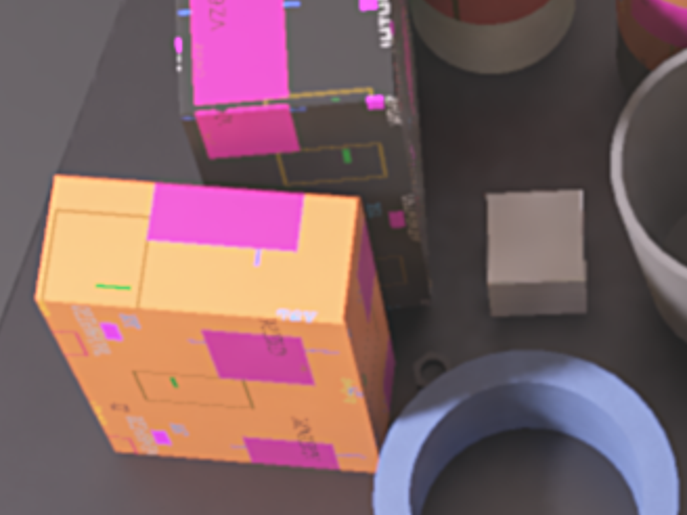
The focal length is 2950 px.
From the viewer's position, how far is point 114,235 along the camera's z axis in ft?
2.896

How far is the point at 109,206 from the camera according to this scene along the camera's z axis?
0.886 meters

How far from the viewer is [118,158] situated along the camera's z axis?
1.058 m

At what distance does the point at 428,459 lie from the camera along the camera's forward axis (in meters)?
0.979

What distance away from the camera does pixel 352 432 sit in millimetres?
966

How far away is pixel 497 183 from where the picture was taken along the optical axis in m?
1.042

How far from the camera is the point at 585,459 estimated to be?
1002 mm

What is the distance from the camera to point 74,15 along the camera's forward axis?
6.530 ft
